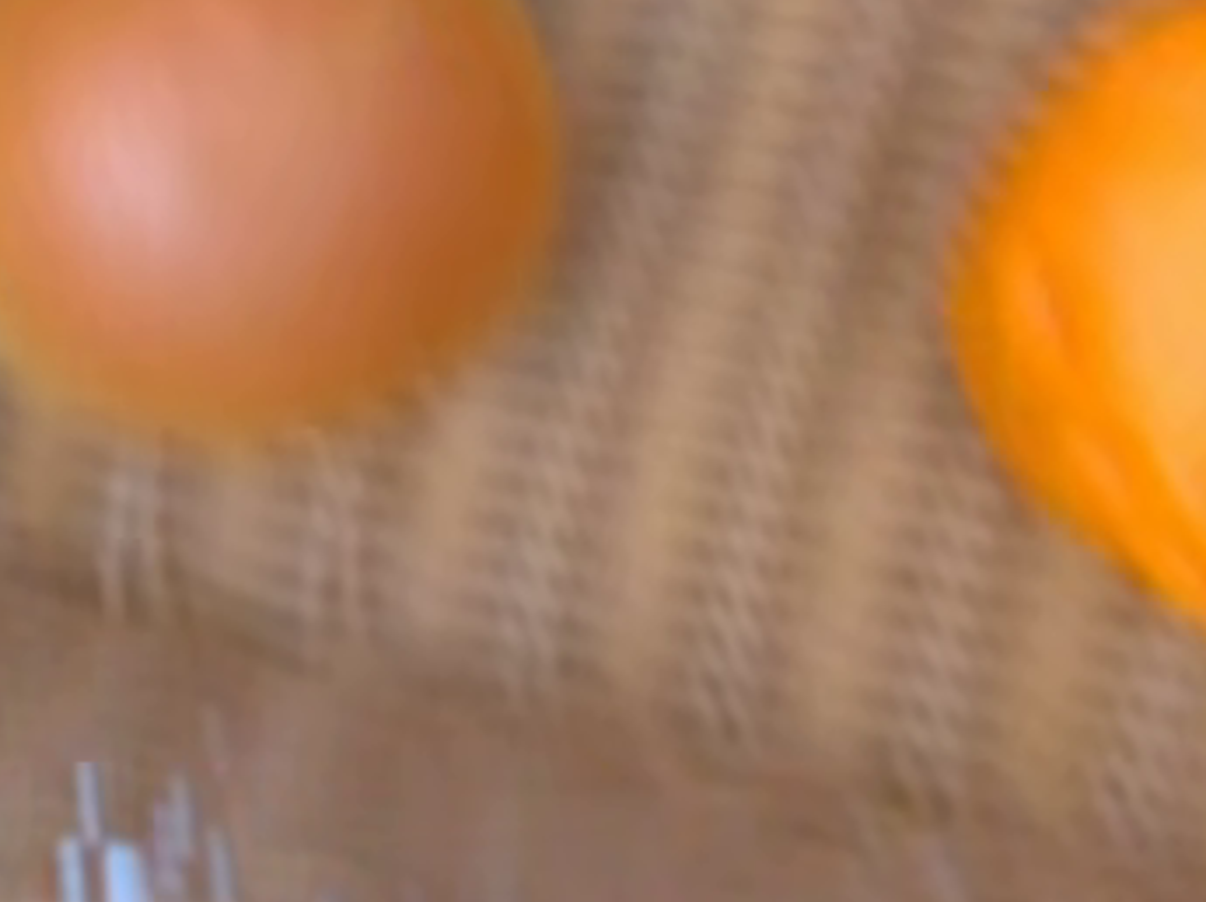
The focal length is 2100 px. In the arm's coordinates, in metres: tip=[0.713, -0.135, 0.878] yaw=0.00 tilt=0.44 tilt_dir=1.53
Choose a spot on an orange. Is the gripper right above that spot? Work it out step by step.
Orange: pixel (242, 138)
Spot straight below the gripper: (384, 567)
Gap right in the image ≈ -0.015 m
Gap up in the image ≈ 0.049 m
Image right, in the arm's axes = (cos(yaw), sin(yaw)) = (cos(0.00), sin(0.00)) = (1.000, 0.000)
Image up, in the arm's axes = (-sin(yaw), cos(yaw)) = (0.000, 1.000)
Move = gap right · image right + gap up · image up = -0.015 · (1.000, 0.000) + 0.049 · (0.000, 1.000) = (-0.015, 0.049) m
New position = tip + move = (0.713, -0.135) + (-0.015, 0.049) = (0.698, -0.086) m
Length of the move = √((-0.015)² + 0.049²) = 0.051 m
Lined up (within 0.02 m)? 0.051 ≥ 0.02, so no
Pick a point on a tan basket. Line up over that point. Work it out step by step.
Tan basket: pixel (637, 714)
Spot straight below the gripper: (384, 567)
Gap right in the image ≈ 0.033 m
Gap up in the image ≈ -0.019 m
Image right, in the arm's axes = (cos(yaw), sin(yaw)) = (cos(0.00), sin(0.00)) = (1.000, 0.000)
Image up, in the arm's axes = (-sin(yaw), cos(yaw)) = (0.000, 1.000)
Move = gap right · image right + gap up · image up = 0.033 · (1.000, 0.000) + (-0.019) · (0.000, 1.000) = (0.033, -0.019) m
New position = tip + move = (0.713, -0.135) + (0.033, -0.019) = (0.746, -0.154) m
Length of the move = √(0.033² + (-0.019)²) = 0.038 m
Lined up to begin with (within 0.02 m)? 0.038 ≥ 0.02, so no
